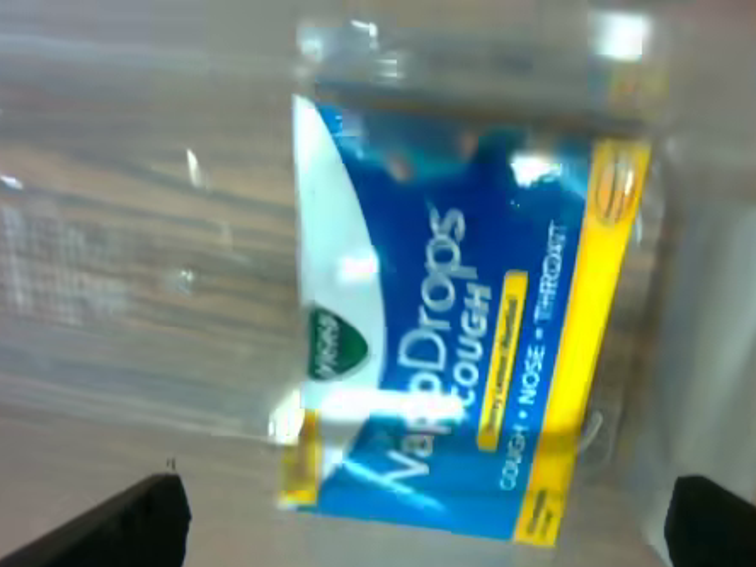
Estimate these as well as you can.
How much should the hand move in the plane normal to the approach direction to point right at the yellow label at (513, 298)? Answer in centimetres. 2.2 cm to the right, 1.9 cm up
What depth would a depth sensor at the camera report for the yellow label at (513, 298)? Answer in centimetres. 12.7 cm
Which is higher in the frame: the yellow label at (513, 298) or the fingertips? the yellow label at (513, 298)
